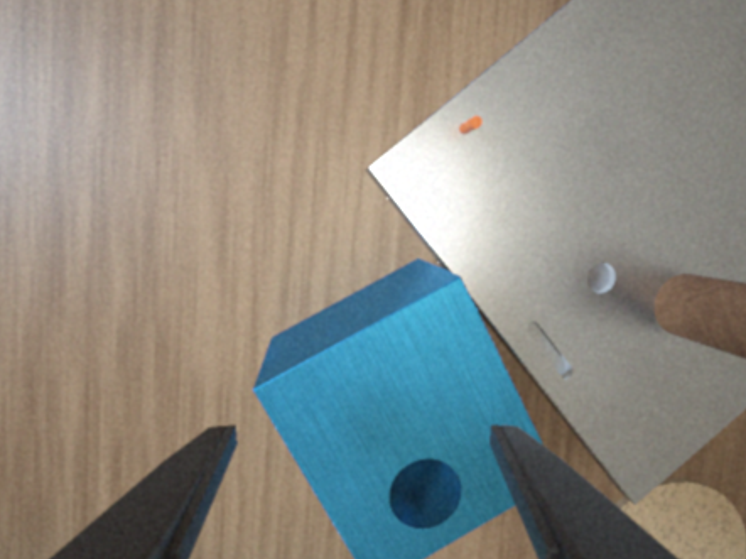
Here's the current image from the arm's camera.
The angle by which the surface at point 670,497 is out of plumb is 90 deg.
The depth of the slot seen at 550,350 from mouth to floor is 0.5 cm.
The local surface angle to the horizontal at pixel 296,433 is 0 deg.
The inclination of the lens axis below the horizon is 78 deg.
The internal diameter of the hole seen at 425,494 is 2.5 cm.
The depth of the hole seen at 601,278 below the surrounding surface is 0.4 cm.
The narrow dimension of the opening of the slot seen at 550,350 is 0.6 cm.
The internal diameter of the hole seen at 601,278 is 1.4 cm.
